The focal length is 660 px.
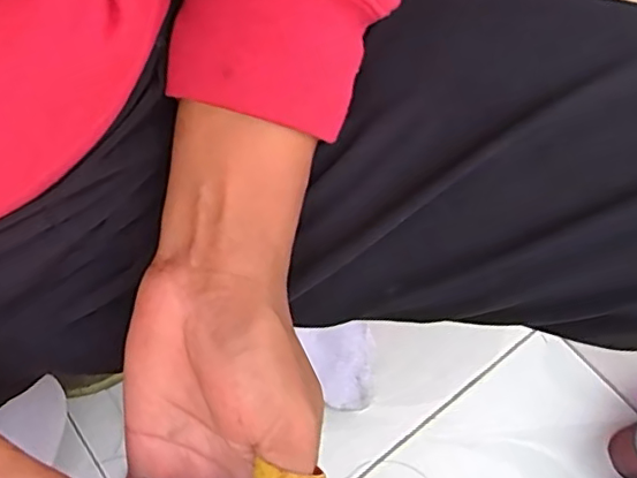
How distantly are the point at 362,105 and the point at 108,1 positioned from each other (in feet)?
0.425

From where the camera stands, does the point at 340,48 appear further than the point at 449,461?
No

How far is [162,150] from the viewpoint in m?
0.308

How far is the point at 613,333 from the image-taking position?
0.350 meters

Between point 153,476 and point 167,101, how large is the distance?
17.5 centimetres

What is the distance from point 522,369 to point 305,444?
0.396 metres

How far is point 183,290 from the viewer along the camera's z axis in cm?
28.4

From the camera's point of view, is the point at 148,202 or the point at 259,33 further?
the point at 148,202

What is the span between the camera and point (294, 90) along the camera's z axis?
11.58 inches

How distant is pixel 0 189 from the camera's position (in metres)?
0.234

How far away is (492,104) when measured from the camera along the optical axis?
316 millimetres

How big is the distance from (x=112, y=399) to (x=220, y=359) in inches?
14.28

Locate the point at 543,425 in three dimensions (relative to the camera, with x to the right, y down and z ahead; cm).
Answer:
(19.4, 16.2, 60.3)

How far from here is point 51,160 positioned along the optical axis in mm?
244

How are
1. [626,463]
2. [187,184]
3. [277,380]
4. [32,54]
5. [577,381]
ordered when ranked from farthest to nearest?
[577,381] > [626,463] > [187,184] > [277,380] > [32,54]

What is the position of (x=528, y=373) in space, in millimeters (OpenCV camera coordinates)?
(187, 121, 621)

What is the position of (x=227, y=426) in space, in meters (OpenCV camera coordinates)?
(-0.038, 0.077, 0.271)

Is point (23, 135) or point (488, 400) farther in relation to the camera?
point (488, 400)

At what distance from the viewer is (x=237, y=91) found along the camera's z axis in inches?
11.06

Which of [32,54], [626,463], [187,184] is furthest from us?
[626,463]

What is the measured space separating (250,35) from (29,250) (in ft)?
0.444

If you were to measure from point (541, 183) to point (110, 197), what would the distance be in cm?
19.8

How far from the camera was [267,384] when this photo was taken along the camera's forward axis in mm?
267
